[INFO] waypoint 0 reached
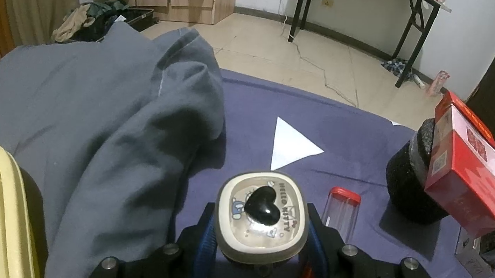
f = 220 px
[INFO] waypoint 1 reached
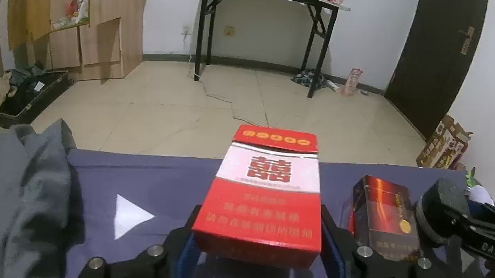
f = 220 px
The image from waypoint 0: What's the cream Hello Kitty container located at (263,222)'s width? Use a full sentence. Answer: Side to side, the width of the cream Hello Kitty container located at (263,222) is about 42 mm.
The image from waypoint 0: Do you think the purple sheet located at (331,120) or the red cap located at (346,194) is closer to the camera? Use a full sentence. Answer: Comparing the purple sheet located at (331,120) and the red cap located at (346,194), the smaller distance from the camera belongs to the red cap.
